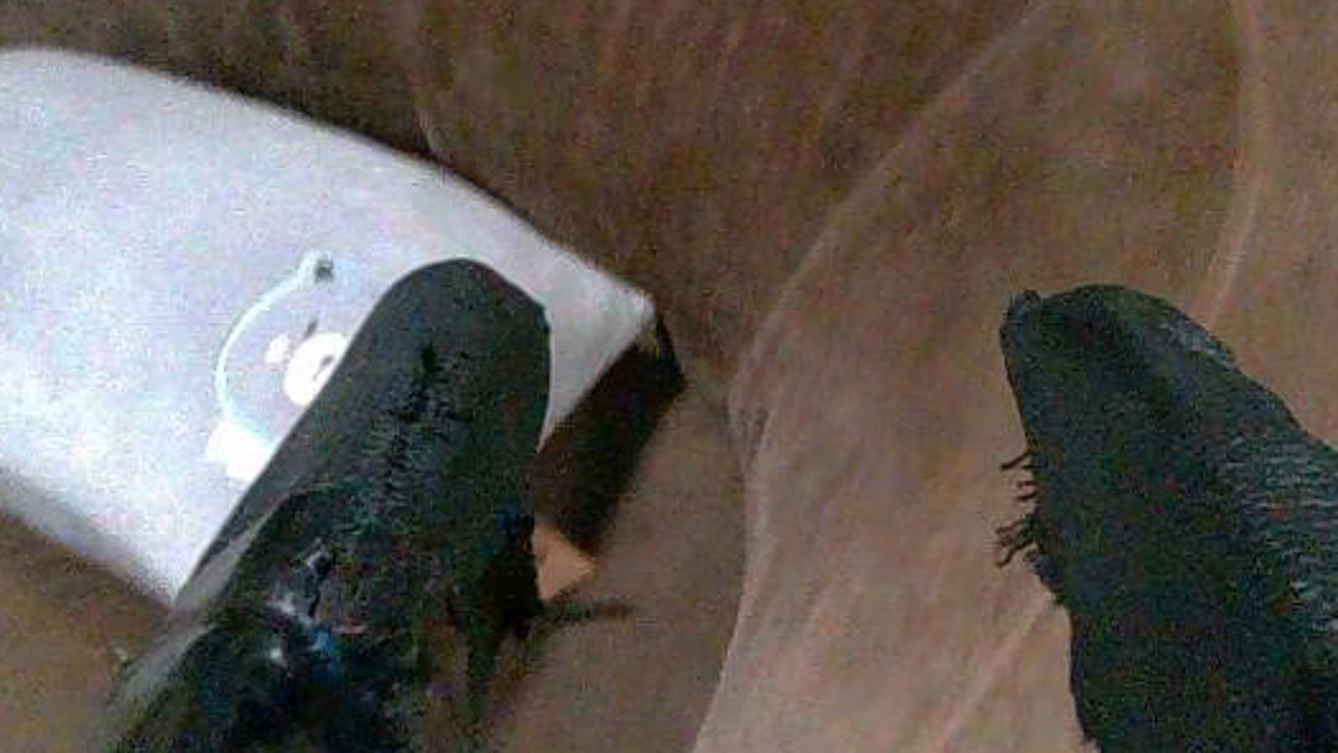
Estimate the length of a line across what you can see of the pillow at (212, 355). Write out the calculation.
Actual size ~ 22.2 cm
Edges: (131, 581), (297, 119)
Size in the image = sqrt((297 - 131)**2 + (581 - 119)**2) = 491 px
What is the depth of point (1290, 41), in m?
0.32
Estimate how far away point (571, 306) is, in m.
0.49
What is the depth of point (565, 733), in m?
0.45
